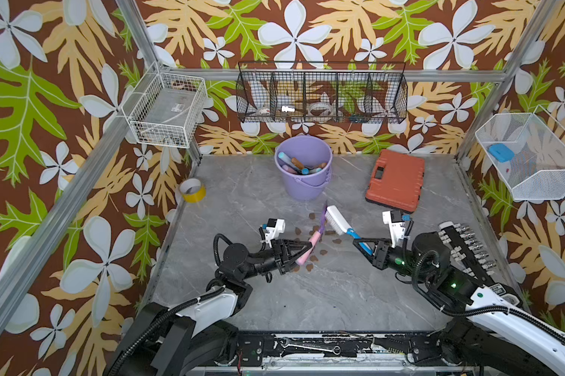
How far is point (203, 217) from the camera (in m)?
1.03
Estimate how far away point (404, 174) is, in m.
1.09
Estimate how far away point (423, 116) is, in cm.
110.4
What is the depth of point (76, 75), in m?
0.63
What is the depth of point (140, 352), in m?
0.43
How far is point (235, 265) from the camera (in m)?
0.62
